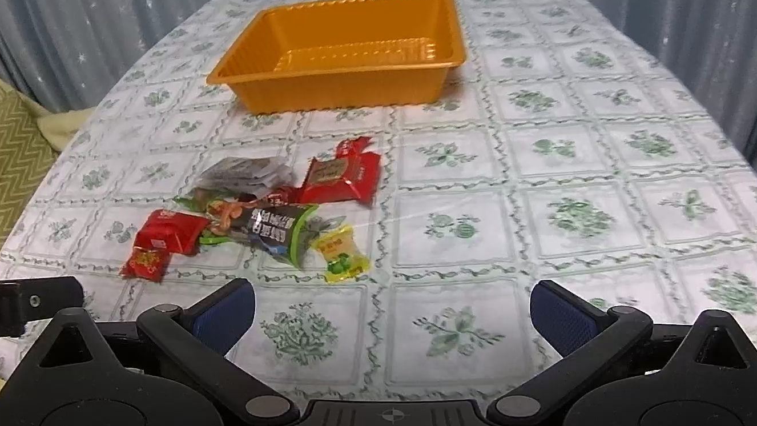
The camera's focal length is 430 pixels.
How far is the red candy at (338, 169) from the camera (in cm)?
35.0
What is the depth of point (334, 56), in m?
0.56
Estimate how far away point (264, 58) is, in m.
0.54
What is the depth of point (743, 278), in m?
0.23
